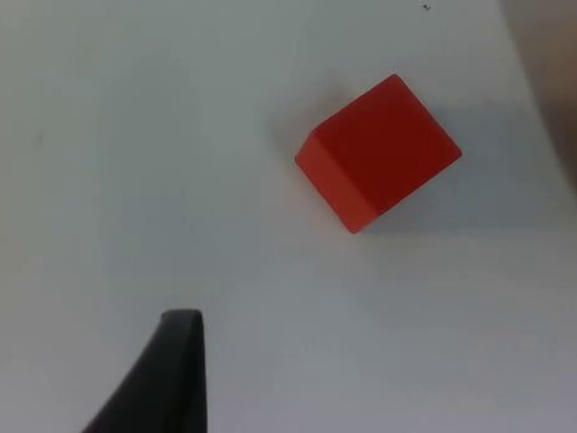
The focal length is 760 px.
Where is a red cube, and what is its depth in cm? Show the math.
Position in the image: (370, 155)
Endpoints: (319, 192), (428, 112)
Size in pixels = sqrt((428 - 319)**2 + (192 - 112)**2) = 135 px
Physical size ~ 6.4 cm
Distance = focal length * physical size / size in pixels = 760 * 6.4 / 135 = 36.0 cm
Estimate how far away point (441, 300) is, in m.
0.36
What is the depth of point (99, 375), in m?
0.34
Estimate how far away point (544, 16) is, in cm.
41.6
